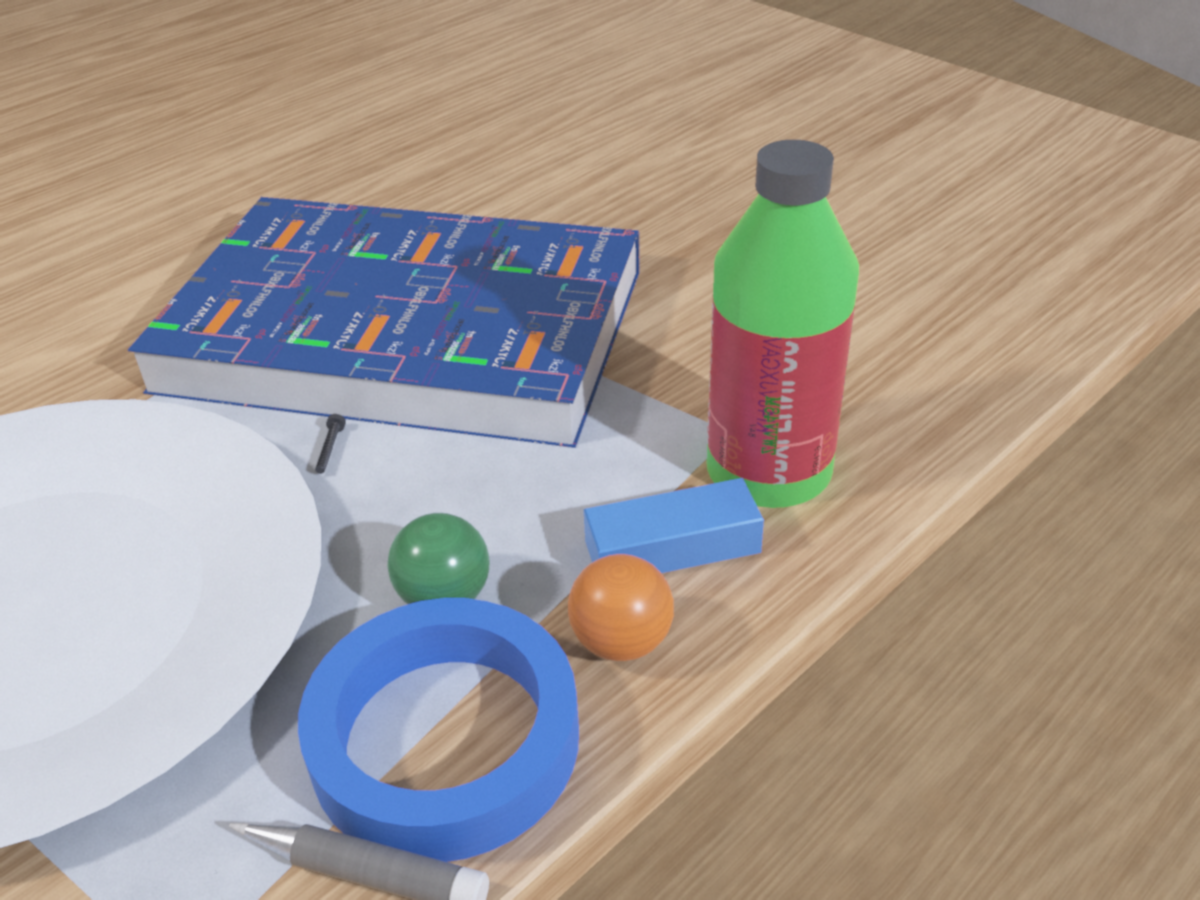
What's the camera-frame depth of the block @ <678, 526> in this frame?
51.3 centimetres
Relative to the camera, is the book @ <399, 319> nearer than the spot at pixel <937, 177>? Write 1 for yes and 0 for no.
1
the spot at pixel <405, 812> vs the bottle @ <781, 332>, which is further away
the bottle @ <781, 332>
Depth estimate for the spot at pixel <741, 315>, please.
49.0 centimetres
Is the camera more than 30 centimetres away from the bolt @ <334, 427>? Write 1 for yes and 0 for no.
1
